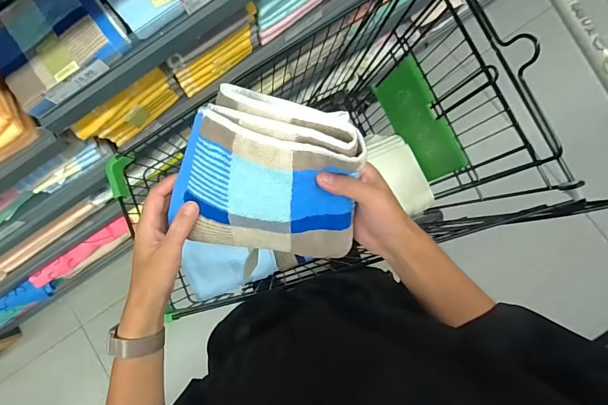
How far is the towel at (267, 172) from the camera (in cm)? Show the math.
Opposite edges: (176, 180), (355, 208)
Actual size ≈ 17.6 cm
Size in pixels = sqrt((355 - 176)^2 + (208 - 180)^2) = 181 px
Focal length ≈ 380 px
Depth = focal length * actual size / size in pixels = 380 * 17.6 / 181 = 37.0 cm
